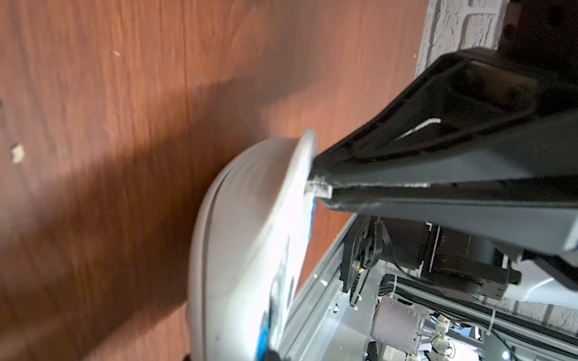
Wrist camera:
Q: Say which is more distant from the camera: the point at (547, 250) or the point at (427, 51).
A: The point at (427, 51) is more distant.
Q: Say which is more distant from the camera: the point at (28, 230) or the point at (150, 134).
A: The point at (150, 134) is more distant.
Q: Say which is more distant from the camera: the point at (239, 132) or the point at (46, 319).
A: The point at (239, 132) is more distant.
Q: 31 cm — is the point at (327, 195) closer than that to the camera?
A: yes
